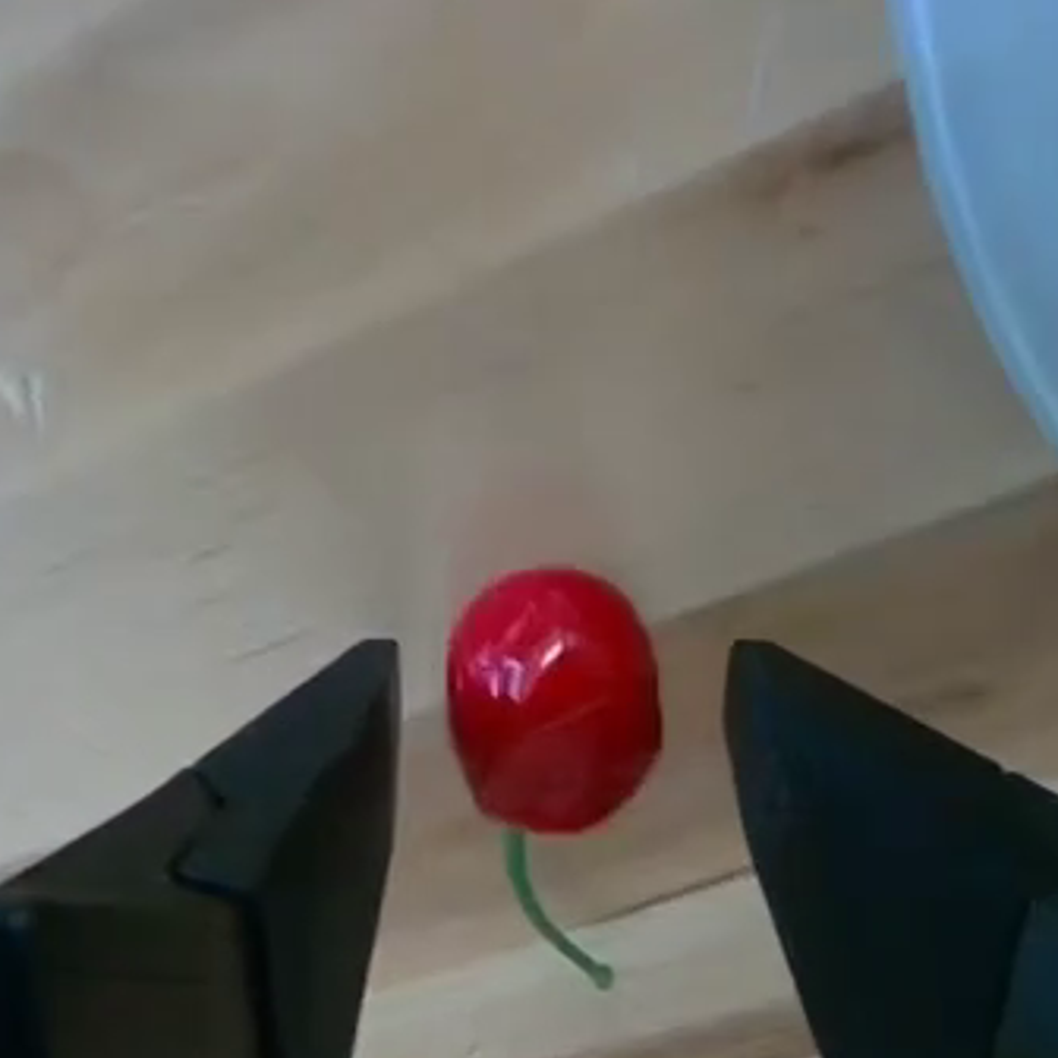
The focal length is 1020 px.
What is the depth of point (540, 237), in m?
0.090
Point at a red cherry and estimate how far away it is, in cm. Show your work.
Position in the image: (555, 716)
Edge pixels: (554, 568), (554, 832)
Apparent size = 832 - 568 = 264 px
Real size ≈ 2.6 cm
Distance from the camera = focal length · real size / apparent size = 1020 · 2.6 / 264 = 10.0 cm
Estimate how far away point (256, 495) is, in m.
0.104
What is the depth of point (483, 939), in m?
0.140
